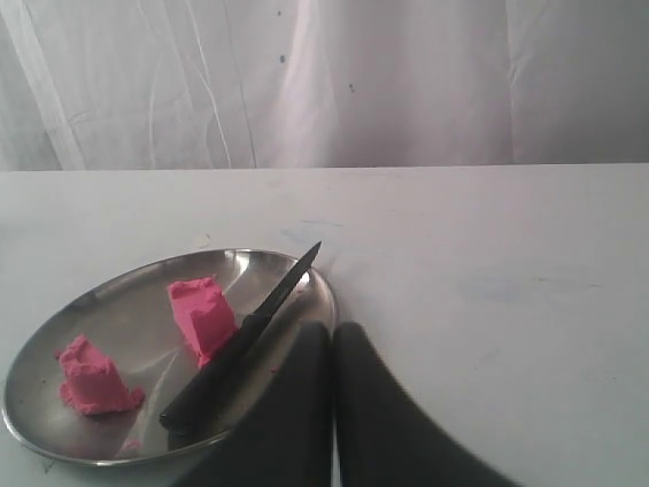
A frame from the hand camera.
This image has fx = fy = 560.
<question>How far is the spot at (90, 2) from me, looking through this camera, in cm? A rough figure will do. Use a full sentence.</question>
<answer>From the viewpoint of this photo, the spot at (90, 2) is 79 cm away.</answer>
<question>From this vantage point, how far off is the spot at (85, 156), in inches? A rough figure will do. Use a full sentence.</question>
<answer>The range from the camera to the spot at (85, 156) is 37 in.</answer>
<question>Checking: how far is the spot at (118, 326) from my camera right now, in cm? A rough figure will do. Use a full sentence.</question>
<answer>From where the picture was taken, the spot at (118, 326) is about 45 cm away.</answer>
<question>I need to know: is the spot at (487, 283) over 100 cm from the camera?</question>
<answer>no</answer>
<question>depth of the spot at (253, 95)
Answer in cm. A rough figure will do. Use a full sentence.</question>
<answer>Relative to the camera, the spot at (253, 95) sits at a depth of 78 cm.</answer>
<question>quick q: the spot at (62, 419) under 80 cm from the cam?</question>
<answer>yes</answer>
